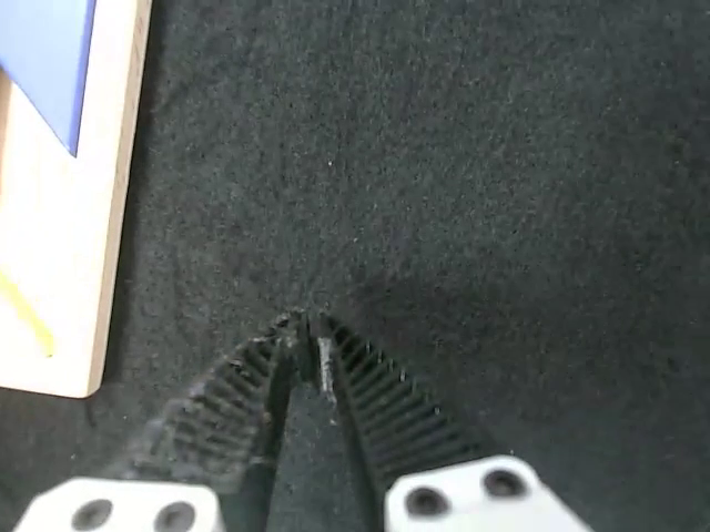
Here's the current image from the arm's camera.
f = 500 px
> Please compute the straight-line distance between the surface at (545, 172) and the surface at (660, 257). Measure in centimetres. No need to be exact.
4 cm.
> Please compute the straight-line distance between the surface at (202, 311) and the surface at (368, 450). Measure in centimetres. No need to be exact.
8 cm.
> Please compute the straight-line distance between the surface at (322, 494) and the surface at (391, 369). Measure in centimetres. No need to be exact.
6 cm.
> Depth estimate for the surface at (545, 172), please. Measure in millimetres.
143 mm.
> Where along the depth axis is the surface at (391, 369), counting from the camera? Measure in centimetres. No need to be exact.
11 cm.
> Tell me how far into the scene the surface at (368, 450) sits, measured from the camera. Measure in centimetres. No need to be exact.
9 cm.
